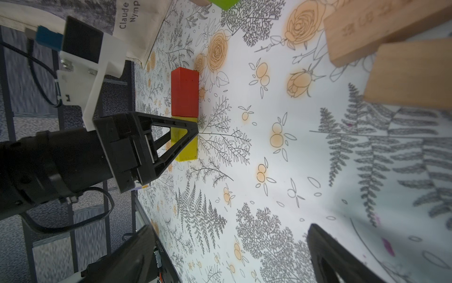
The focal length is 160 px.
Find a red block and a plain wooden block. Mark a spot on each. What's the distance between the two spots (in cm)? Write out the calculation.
Red block: pixel (184, 77), depth ≈ 21.2 cm
Plain wooden block: pixel (410, 79), depth ≈ 6.9 cm
Difference across the image ≈ 14.9 cm
Depth difference = 21.2 − 6.9 = 14.3 cm
Distance = √(difference across the image² + depth difference²) = √(14.9² + 14.3²) = 20.7 cm
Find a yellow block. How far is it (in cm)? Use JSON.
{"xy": [189, 153], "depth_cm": 22.9}
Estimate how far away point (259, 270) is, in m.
0.158
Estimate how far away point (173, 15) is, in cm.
27.6
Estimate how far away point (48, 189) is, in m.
0.134
